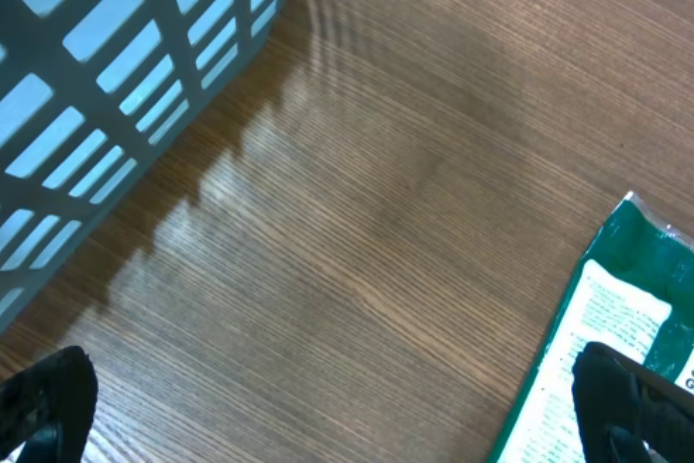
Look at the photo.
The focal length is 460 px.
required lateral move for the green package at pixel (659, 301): right
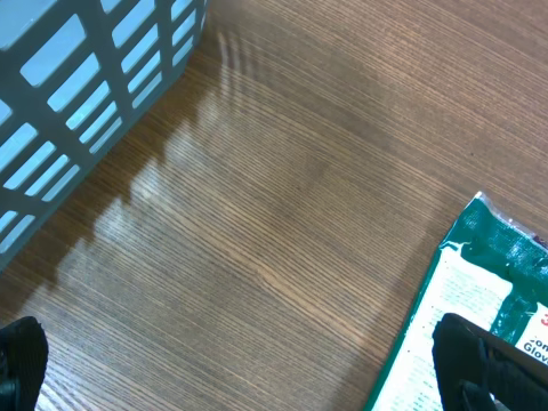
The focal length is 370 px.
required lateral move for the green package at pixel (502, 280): right
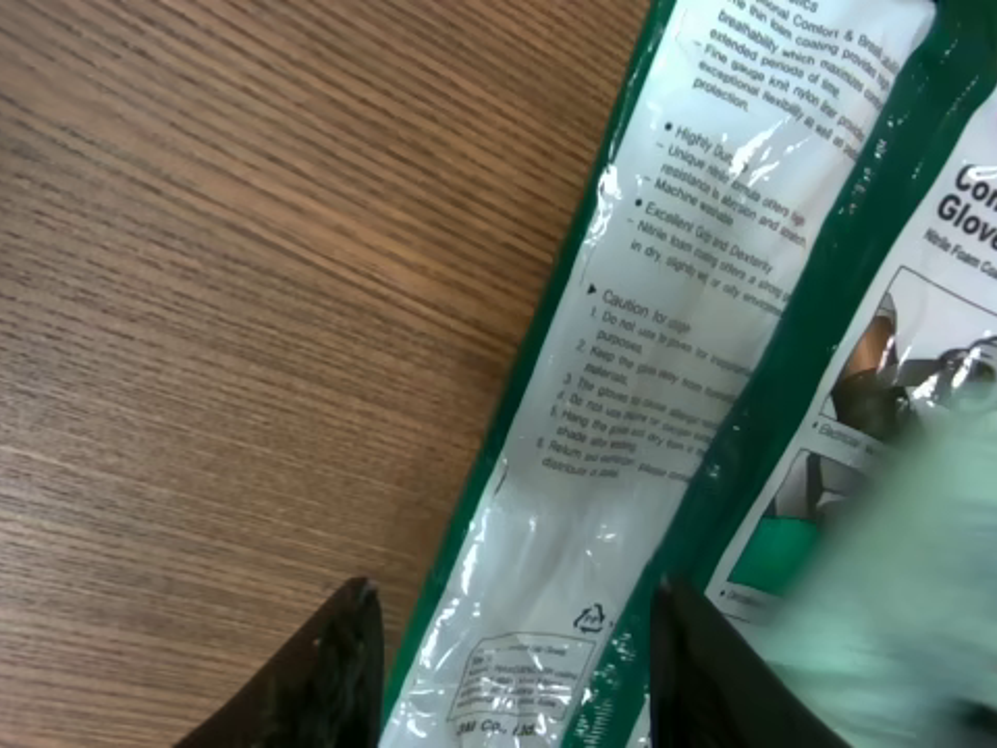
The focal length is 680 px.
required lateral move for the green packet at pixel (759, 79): right
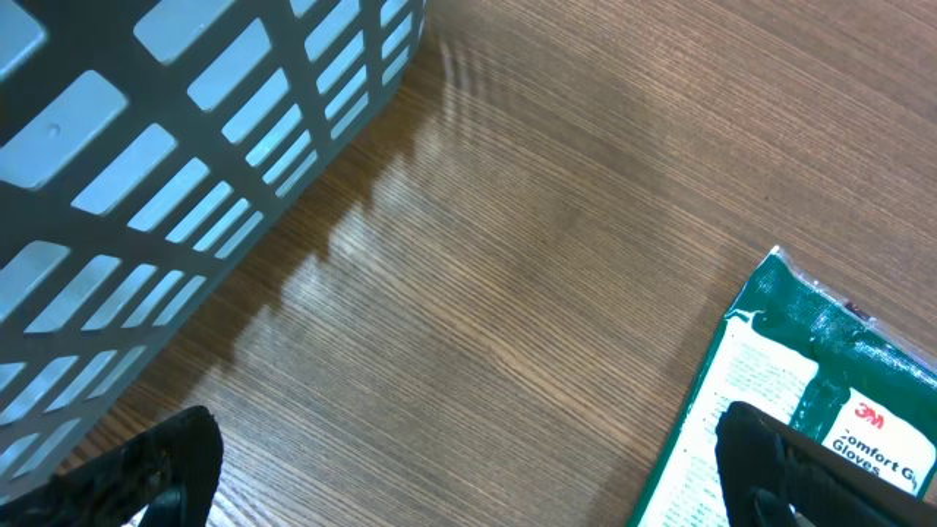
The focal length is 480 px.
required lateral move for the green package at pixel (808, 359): right
